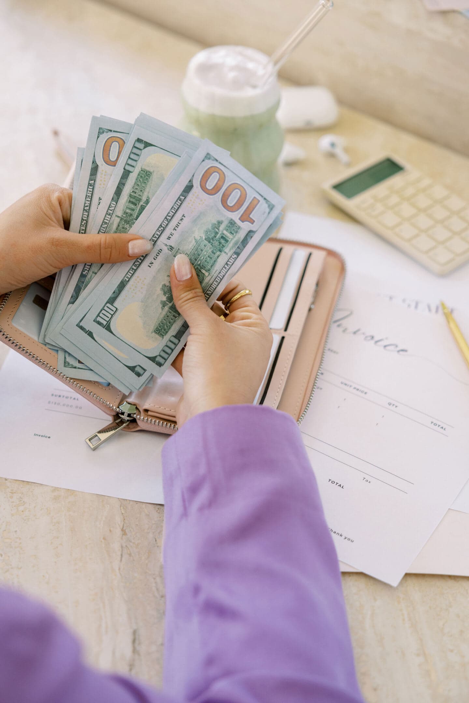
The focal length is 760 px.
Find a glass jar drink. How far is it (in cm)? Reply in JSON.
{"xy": [235, 107], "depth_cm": 52.1}
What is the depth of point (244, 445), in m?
0.390
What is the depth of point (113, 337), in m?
0.459
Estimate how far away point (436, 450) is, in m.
0.471
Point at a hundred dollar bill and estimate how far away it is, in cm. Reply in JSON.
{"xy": [81, 214], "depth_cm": 44.8}
